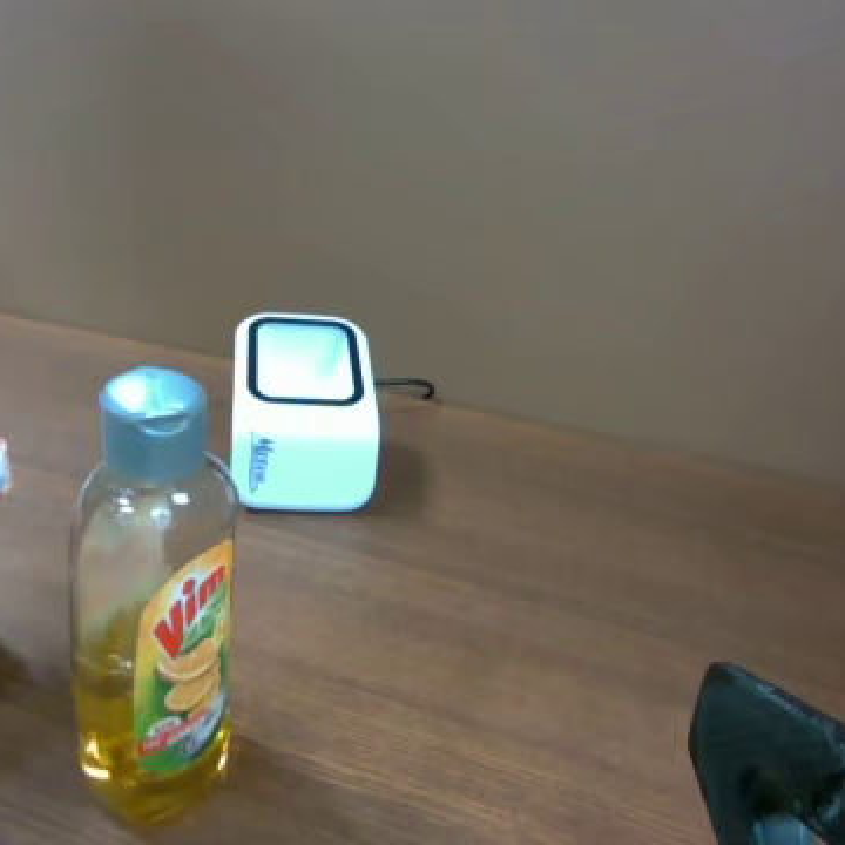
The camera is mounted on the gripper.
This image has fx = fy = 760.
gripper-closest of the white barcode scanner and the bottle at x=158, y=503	The bottle
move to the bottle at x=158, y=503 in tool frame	5.1 cm to the left, 4.7 cm down and 12.6 cm forward
